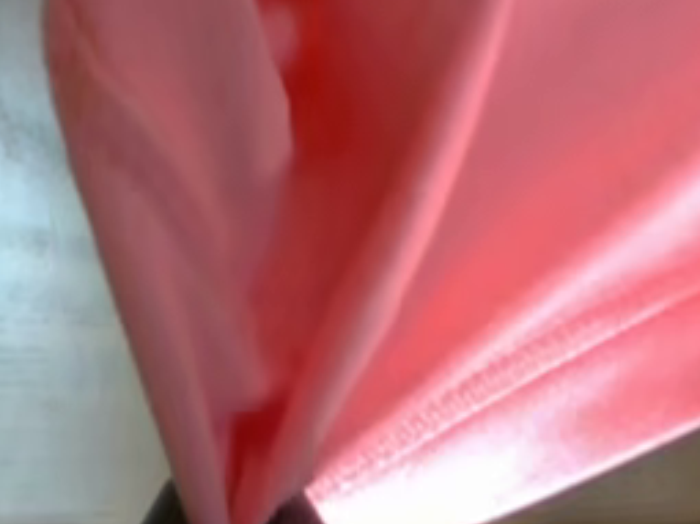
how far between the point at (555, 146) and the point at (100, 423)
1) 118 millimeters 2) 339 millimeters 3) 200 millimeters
1)
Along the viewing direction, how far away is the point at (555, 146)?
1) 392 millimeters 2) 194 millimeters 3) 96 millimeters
2)
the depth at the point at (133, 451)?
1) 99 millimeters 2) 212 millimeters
2)
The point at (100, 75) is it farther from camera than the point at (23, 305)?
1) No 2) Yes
1)
